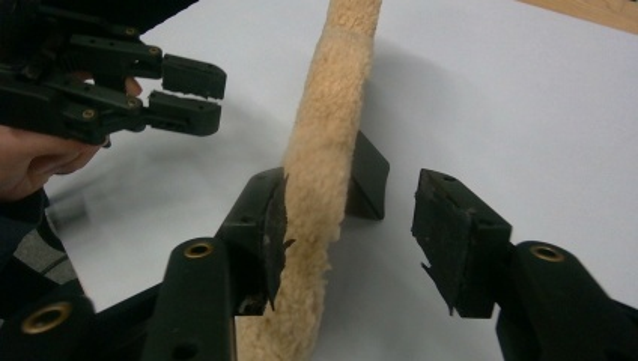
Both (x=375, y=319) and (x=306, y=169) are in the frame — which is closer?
(x=306, y=169)

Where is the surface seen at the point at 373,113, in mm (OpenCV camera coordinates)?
(52, -62, 306)

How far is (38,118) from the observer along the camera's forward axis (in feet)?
0.554

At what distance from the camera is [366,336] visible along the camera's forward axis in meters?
0.207

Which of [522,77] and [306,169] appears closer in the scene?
[306,169]

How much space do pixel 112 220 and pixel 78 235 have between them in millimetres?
30

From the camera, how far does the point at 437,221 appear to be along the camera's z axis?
0.089m

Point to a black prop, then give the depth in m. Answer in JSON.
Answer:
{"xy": [369, 176], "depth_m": 0.240}

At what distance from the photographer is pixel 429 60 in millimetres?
333

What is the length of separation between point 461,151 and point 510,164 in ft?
0.125

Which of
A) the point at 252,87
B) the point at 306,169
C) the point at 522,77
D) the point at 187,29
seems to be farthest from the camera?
the point at 187,29

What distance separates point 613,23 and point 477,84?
0.162 m

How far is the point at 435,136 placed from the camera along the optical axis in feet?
0.925

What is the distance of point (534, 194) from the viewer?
9.45 inches

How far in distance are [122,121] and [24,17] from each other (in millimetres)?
83

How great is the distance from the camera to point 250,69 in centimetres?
36.9

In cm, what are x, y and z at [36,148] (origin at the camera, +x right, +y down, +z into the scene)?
(-16.4, -1.9, 18.9)

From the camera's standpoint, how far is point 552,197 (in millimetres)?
236
